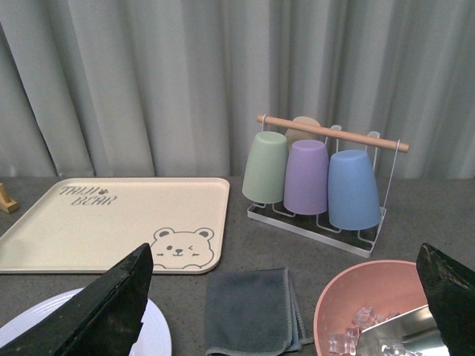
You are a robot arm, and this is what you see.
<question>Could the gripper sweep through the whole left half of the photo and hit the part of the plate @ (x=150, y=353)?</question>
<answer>Yes.</answer>
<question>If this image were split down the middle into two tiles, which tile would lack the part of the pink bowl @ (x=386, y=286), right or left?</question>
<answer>Left.</answer>
